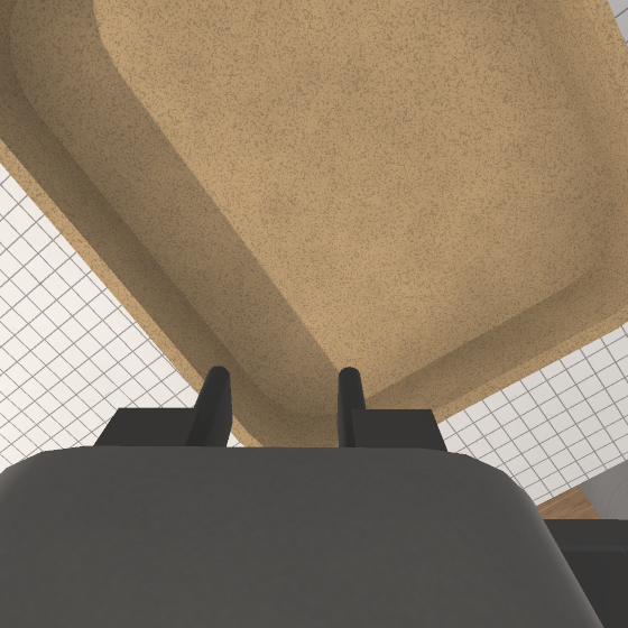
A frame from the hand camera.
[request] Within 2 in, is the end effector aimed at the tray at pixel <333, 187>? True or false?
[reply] true
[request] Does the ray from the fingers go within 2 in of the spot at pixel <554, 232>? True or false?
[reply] false
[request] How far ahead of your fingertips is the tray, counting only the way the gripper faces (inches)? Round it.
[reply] ~5 in
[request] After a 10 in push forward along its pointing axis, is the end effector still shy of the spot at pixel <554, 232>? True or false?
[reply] false
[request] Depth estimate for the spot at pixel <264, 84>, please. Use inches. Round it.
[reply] ~9 in
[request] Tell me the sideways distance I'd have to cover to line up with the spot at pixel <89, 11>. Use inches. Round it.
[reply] 4 in to the left
